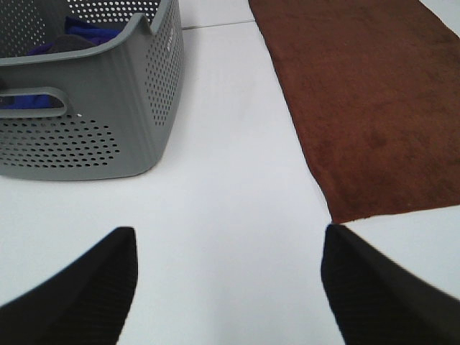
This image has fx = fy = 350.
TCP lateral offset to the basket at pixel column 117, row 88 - 0.100 m to the left
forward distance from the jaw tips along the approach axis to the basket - 0.232 m
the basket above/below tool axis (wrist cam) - 0.015 m up
